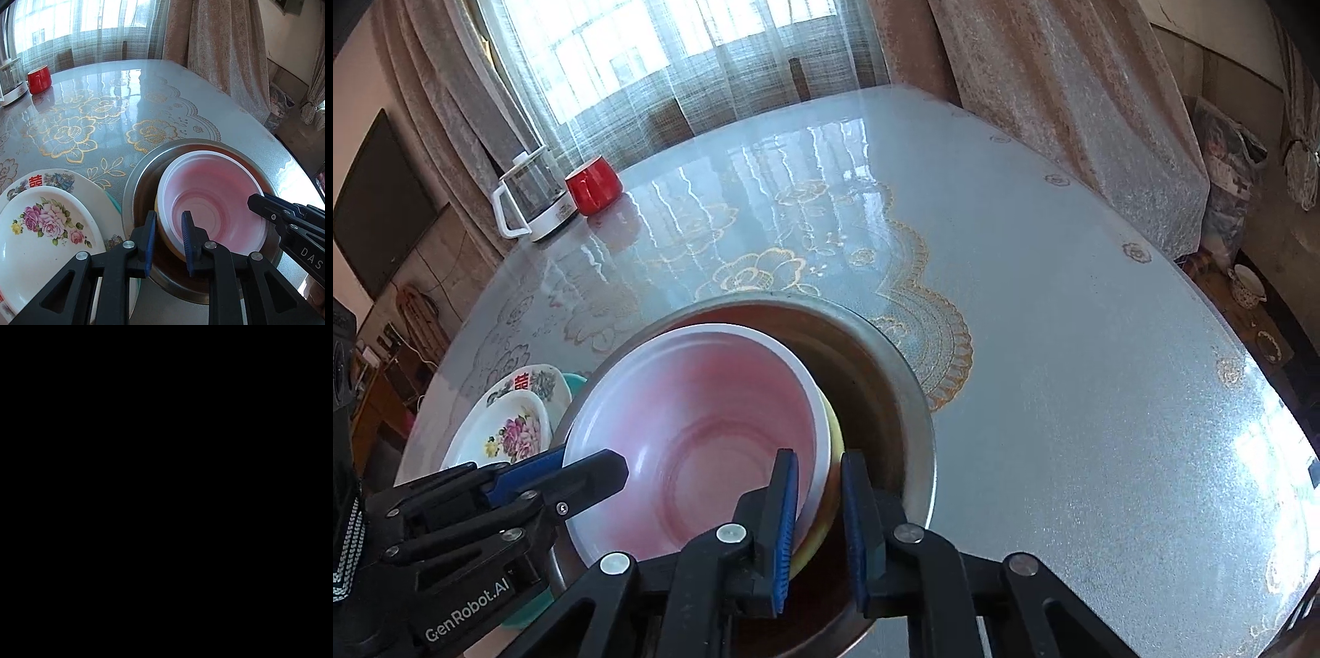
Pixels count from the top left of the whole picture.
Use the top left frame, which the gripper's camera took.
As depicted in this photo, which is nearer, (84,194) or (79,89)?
(84,194)

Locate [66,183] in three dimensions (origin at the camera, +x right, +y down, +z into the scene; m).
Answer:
(-0.104, 0.020, 0.142)

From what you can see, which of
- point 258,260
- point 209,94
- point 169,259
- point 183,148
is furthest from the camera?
point 209,94

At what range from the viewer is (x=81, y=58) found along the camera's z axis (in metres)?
0.70

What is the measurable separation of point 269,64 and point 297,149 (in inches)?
46.29

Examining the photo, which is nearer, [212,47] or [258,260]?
[258,260]

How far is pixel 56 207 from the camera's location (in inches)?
5.29

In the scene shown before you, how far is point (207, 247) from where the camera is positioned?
7.2 cm

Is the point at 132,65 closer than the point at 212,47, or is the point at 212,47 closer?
the point at 132,65

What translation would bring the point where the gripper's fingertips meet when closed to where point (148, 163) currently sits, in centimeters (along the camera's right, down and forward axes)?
(-1.8, -4.5, 2.3)

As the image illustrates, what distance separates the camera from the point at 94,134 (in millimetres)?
248

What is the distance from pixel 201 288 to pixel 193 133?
249 millimetres

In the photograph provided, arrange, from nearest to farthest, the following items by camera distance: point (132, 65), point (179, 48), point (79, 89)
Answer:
point (79, 89) → point (132, 65) → point (179, 48)

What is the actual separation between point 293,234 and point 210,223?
101 mm

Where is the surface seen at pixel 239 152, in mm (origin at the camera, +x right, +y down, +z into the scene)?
(100, -14, 183)

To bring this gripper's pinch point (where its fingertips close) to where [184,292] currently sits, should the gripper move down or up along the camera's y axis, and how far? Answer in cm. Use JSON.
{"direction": "down", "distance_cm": 4.4}

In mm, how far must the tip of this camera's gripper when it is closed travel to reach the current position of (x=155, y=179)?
36

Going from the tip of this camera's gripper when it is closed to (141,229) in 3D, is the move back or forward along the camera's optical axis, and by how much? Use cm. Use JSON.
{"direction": "back", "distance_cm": 3.4}

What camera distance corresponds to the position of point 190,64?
2.676ft

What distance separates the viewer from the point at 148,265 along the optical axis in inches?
2.64

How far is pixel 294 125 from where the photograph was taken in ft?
4.55

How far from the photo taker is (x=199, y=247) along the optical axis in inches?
2.91

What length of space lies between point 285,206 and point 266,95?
1.40m

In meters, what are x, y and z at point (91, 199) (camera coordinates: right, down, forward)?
(-0.069, 0.034, 0.133)

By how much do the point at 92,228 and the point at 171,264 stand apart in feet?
0.24

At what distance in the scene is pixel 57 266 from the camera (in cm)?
9.9

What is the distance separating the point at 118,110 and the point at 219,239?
0.960 ft
